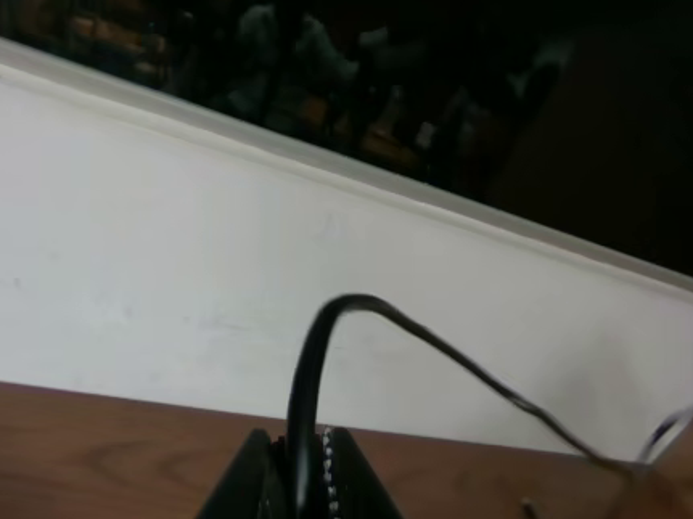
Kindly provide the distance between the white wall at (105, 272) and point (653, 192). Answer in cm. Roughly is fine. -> Roughly 83 cm.
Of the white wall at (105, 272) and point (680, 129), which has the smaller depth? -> The closer one is the white wall at (105, 272).
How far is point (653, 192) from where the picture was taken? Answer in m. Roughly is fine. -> Approximately 0.87 m.
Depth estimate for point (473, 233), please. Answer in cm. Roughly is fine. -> Its depth is about 68 cm.
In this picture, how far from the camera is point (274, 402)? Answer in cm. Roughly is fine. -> 73 cm from the camera.
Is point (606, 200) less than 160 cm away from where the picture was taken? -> Yes
